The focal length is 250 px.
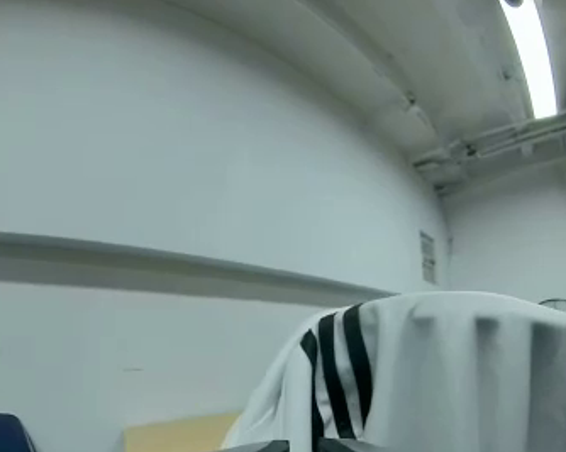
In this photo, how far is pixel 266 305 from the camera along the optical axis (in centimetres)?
142.2

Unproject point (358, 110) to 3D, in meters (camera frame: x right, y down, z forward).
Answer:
(0.689, -1.133, 2.447)

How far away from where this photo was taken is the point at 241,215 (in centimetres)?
137.6

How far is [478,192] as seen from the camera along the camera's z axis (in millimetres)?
3007

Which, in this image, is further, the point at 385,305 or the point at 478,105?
the point at 478,105

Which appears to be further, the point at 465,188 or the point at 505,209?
the point at 465,188

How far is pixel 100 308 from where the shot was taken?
3.104ft

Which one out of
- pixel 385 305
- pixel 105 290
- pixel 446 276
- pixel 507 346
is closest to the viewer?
pixel 507 346

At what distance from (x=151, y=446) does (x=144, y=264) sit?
78.0 centimetres

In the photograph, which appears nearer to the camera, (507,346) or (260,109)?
(507,346)

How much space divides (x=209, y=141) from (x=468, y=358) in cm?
148.0

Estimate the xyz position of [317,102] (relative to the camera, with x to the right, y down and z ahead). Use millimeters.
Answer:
(262, -1014, 2102)

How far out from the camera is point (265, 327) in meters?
1.373

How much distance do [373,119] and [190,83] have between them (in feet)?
5.560

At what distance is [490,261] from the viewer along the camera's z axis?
2.624 meters

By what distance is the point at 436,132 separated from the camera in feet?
8.237

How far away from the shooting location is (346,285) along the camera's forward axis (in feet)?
5.748

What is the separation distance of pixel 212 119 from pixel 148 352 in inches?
49.12

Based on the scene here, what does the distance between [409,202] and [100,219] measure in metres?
2.717

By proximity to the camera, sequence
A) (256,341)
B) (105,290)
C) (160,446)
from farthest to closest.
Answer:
(256,341) > (105,290) > (160,446)

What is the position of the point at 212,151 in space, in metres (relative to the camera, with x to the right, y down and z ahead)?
(-0.367, -0.401, 1.391)

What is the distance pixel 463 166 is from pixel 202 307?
3.448m

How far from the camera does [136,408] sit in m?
0.861
